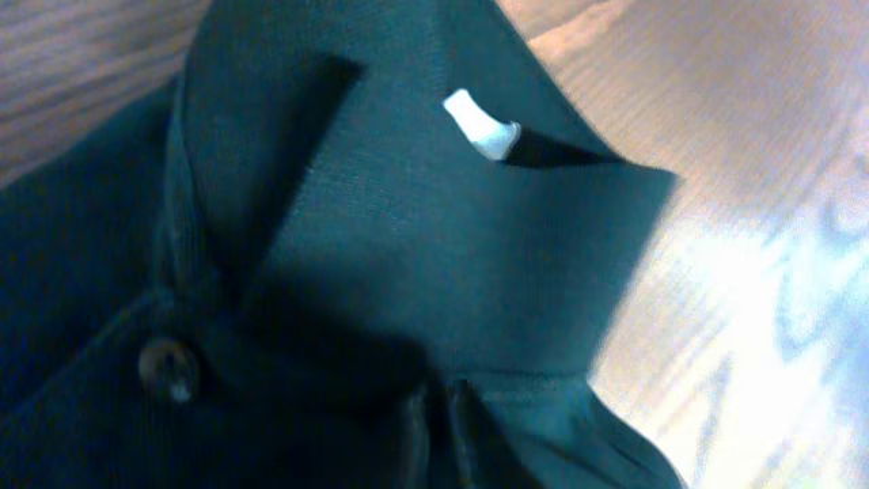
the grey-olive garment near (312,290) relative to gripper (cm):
left: 4 / up: 1 / forward: 4
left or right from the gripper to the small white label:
right
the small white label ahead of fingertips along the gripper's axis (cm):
13
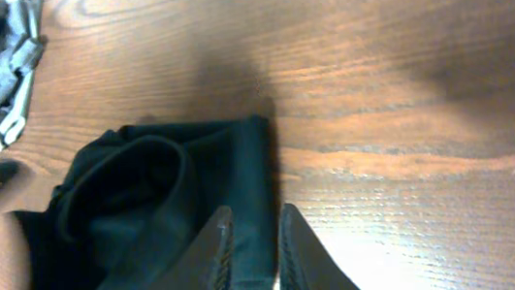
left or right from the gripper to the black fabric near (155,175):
left
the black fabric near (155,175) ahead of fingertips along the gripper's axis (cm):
16
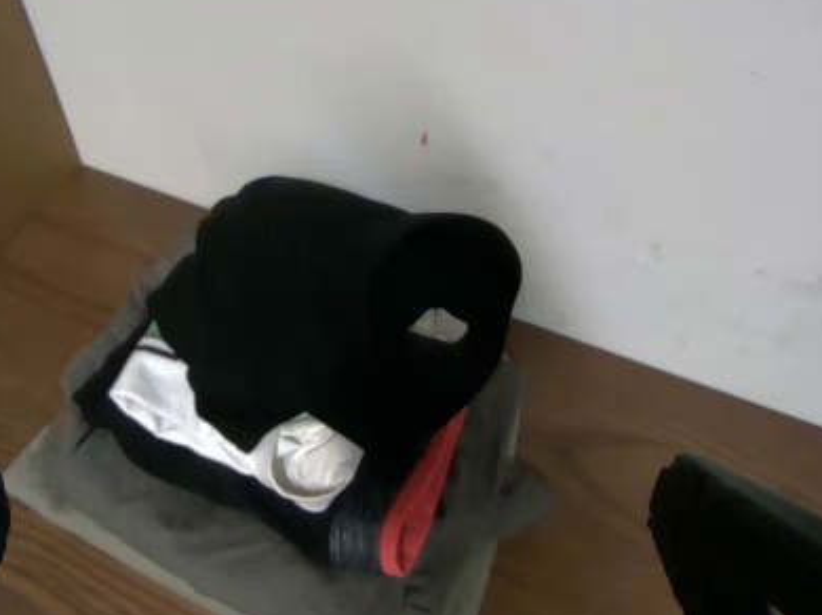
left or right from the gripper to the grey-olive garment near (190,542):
left
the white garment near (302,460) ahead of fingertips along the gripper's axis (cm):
26
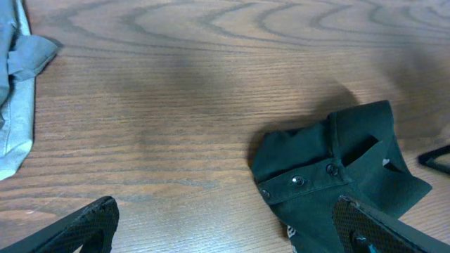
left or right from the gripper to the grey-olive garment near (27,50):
left
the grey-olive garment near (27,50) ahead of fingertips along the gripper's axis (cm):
20
